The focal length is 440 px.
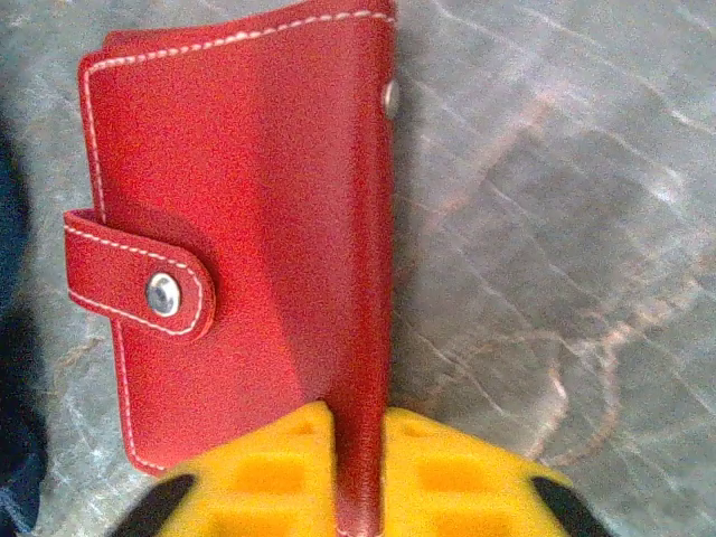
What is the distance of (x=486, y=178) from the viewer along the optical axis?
81 mm

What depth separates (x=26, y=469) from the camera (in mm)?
141

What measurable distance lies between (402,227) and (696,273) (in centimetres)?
5.1

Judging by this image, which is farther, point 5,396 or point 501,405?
point 5,396

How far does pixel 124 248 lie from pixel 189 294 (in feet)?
0.066

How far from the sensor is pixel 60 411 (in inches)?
5.52

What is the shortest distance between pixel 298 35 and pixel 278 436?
7.0 cm

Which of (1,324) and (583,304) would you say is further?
(1,324)

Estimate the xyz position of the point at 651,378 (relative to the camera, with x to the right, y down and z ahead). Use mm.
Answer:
(50, 20, 75)

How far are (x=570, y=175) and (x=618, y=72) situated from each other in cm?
1.7

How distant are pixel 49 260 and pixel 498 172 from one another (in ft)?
0.430

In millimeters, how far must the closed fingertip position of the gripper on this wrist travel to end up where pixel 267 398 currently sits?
22

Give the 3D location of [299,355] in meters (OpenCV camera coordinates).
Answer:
(-0.013, 0.018, 0.088)

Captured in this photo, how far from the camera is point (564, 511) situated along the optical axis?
56mm

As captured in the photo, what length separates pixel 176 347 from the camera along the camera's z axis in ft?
0.338

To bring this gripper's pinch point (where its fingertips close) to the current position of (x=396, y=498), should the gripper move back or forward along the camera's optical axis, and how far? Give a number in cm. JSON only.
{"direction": "back", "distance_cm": 3.3}

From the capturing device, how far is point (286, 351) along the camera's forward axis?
0.089 m

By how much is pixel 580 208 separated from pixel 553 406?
37mm

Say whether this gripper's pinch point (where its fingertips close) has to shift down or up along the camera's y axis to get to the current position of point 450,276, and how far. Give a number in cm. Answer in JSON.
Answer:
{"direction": "up", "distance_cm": 3.3}

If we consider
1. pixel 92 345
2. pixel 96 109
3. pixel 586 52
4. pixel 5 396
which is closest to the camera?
pixel 586 52

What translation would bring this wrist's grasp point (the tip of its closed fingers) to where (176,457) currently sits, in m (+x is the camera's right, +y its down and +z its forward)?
(-0.048, 0.014, 0.018)

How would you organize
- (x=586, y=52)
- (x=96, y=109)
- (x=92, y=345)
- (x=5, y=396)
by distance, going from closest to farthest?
(x=586, y=52) < (x=96, y=109) < (x=92, y=345) < (x=5, y=396)

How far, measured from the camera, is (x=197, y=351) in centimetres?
10.0

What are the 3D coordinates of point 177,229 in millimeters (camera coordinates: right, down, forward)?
(-41, -8, 96)

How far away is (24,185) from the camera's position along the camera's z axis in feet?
0.427

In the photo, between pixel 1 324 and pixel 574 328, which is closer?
pixel 574 328

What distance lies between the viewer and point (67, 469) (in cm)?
14.4
